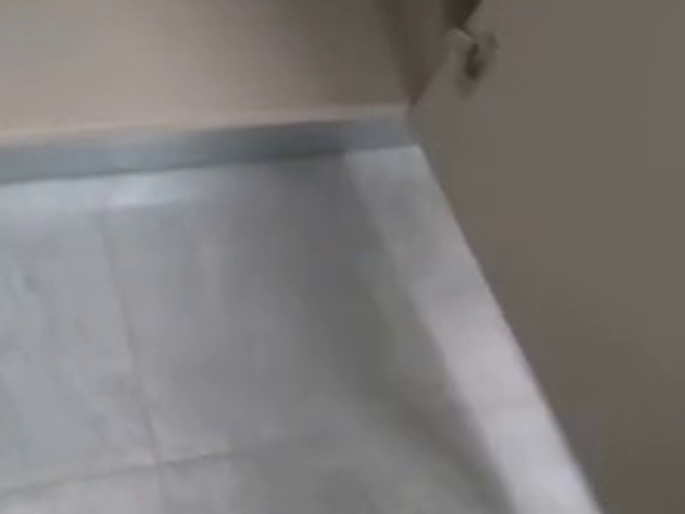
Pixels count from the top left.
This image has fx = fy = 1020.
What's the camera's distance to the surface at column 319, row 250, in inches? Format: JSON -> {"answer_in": 36.9}
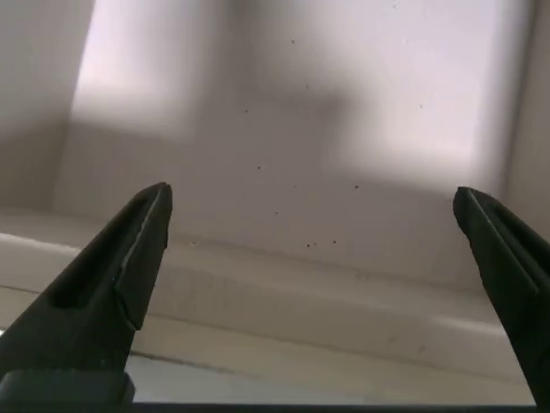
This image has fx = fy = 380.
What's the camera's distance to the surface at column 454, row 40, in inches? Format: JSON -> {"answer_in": 10.5}
